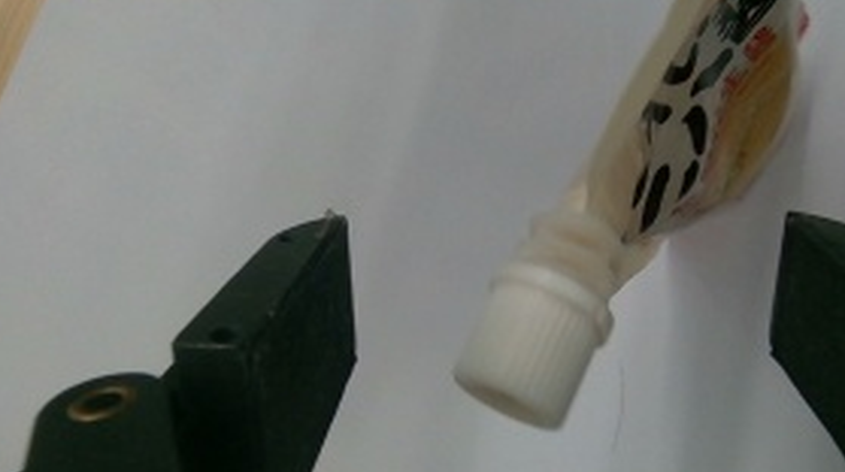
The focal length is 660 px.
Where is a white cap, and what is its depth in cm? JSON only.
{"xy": [543, 331], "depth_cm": 9.3}
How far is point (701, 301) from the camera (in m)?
0.229
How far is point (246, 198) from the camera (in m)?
0.290
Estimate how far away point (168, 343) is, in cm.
28.2
